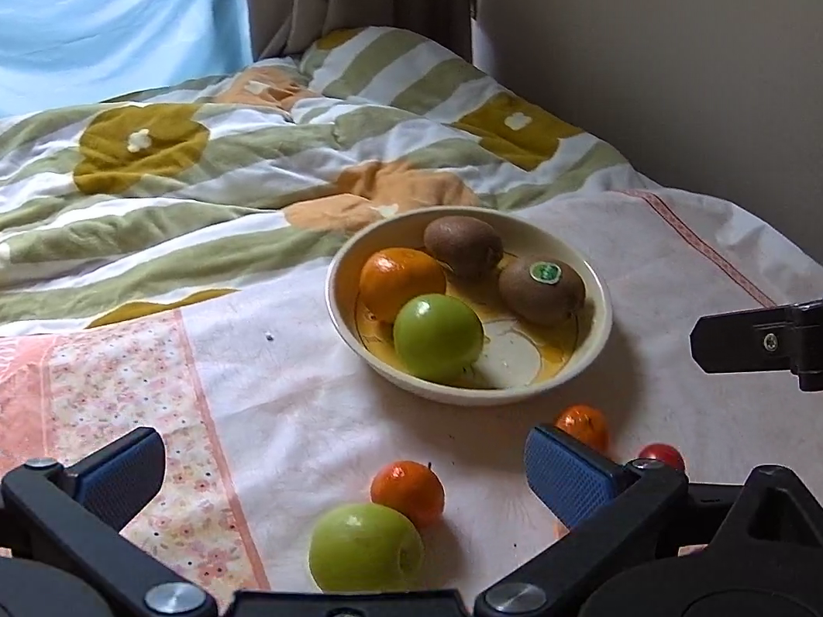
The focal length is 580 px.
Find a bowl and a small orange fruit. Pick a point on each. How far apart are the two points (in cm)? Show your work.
Bowl: at (503, 366), depth ≈ 37.4 cm
Small orange fruit: at (404, 485), depth ≈ 28.0 cm
Gap across the image ≈ 9.0 cm
Depth gap = 37.4 - 28.0 = 9.4 cm
Total distance = √(gap across the image² + depth gap²) = √(9.0² + 9.4²) = 13.0 cm
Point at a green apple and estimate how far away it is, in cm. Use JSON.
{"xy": [365, 548], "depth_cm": 24.3}
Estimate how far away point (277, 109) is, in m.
1.025
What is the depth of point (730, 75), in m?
0.811
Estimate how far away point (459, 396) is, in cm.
32.0
